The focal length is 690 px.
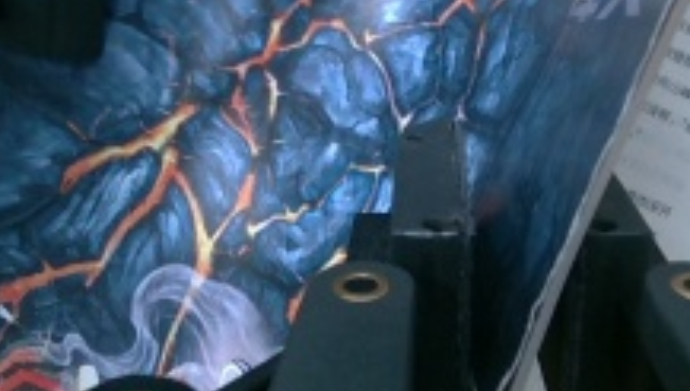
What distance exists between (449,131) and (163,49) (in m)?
0.074

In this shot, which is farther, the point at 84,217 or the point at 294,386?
the point at 84,217

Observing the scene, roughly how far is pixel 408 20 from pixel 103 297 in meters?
0.100

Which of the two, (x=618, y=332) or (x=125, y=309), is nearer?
(x=618, y=332)

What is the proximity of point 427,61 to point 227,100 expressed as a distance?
0.046 meters

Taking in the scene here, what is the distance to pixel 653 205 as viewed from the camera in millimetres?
133

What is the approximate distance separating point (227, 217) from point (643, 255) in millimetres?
106

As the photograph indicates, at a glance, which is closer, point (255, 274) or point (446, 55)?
point (446, 55)

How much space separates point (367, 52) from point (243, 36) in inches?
1.10

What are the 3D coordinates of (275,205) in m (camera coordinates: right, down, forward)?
(-0.015, 0.002, 0.158)

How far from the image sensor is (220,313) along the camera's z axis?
0.168 metres

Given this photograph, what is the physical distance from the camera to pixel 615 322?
0.076 m

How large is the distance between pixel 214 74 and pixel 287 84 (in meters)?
0.017

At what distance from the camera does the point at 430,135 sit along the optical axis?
11.3 centimetres

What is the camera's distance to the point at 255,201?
6.28 inches

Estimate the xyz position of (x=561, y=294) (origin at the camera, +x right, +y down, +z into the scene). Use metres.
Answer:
(0.025, 0.011, 0.079)

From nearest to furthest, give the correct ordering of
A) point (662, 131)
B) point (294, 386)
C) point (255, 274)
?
point (294, 386), point (662, 131), point (255, 274)

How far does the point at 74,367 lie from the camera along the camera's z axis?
0.184 m

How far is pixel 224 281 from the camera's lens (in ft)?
0.545

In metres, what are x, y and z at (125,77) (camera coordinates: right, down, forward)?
(-0.049, -0.027, 0.162)

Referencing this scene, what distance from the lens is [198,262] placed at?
0.548 ft

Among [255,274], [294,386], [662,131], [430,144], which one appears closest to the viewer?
[294,386]

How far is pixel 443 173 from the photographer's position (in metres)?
0.091
